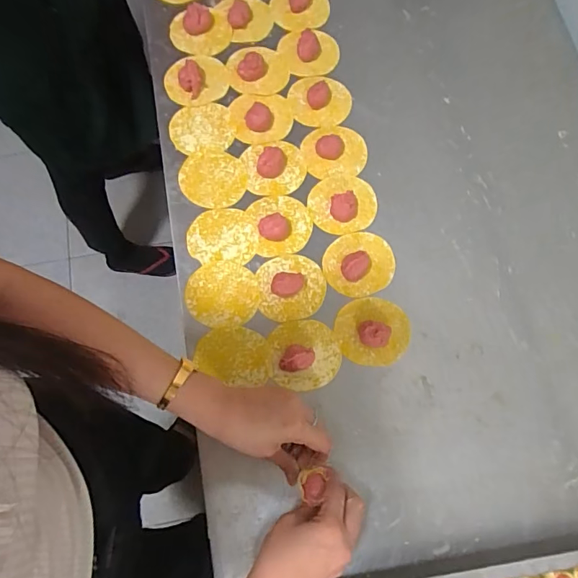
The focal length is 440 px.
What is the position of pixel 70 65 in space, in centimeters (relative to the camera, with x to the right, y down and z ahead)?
(-41.1, -42.1, 83.3)

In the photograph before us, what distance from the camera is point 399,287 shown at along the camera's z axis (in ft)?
1.781

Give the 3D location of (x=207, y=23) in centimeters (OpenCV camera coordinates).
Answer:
(-11.6, -38.0, 63.4)

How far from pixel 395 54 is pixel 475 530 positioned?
622 mm

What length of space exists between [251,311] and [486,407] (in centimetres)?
28.8

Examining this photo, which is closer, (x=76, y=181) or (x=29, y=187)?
(x=76, y=181)

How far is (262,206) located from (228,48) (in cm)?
24.5

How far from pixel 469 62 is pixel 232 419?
1.927ft

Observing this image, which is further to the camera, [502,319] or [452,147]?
[452,147]

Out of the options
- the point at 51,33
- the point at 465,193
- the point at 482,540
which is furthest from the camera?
the point at 51,33

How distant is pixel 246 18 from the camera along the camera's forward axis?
0.627 m

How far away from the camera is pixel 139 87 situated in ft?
2.843

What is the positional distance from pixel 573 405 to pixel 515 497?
4.89 inches

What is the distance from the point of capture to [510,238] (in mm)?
553

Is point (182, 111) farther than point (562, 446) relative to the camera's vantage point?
Yes

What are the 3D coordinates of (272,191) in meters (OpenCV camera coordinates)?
(-0.022, -0.125, 0.565)

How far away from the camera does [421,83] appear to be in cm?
62.3

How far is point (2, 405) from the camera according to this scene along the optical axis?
20.7 cm

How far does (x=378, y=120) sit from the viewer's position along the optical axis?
23.66 inches

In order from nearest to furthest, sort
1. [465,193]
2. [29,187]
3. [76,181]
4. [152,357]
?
[152,357] < [465,193] < [76,181] < [29,187]

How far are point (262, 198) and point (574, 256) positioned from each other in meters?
0.394

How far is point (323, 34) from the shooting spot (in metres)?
0.629

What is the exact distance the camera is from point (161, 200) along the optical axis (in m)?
1.411
